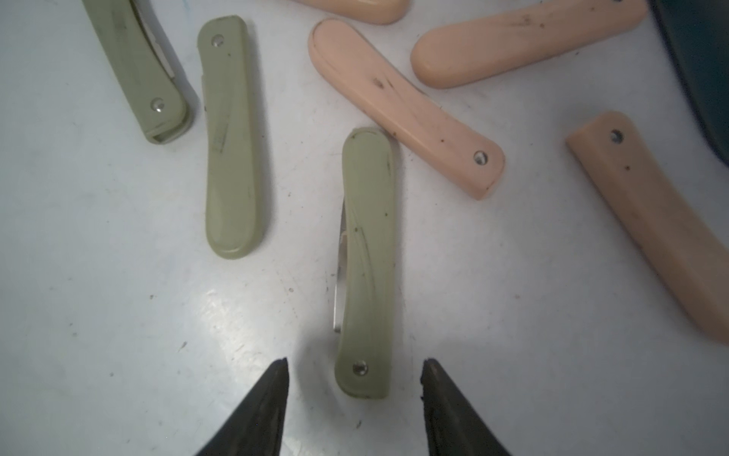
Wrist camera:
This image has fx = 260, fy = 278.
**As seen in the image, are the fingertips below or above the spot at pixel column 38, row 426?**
above

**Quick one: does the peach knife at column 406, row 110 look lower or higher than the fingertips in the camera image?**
higher

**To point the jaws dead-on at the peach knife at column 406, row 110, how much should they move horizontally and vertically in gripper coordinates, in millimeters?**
20 mm right and 81 mm up

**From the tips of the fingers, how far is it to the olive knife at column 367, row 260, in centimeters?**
about 3.9 cm

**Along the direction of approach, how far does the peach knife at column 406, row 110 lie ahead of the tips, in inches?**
about 2.0 in

